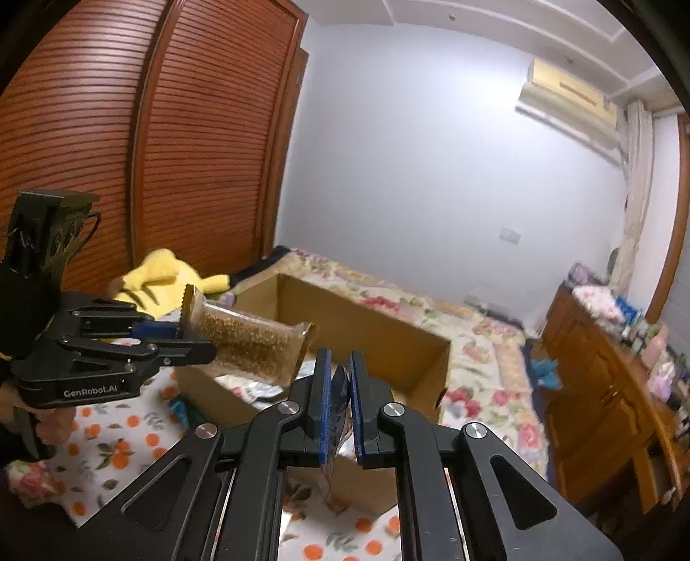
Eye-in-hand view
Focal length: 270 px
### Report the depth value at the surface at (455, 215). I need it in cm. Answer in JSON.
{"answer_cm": 186.1}

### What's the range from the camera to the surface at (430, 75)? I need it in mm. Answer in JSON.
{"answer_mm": 1525}

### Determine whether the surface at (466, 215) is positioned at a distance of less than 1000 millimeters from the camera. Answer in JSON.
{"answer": false}

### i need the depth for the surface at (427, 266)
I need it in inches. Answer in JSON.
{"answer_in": 81.8}

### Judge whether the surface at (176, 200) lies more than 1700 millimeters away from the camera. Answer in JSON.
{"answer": false}

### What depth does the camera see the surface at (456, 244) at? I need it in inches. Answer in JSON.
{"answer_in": 76.1}

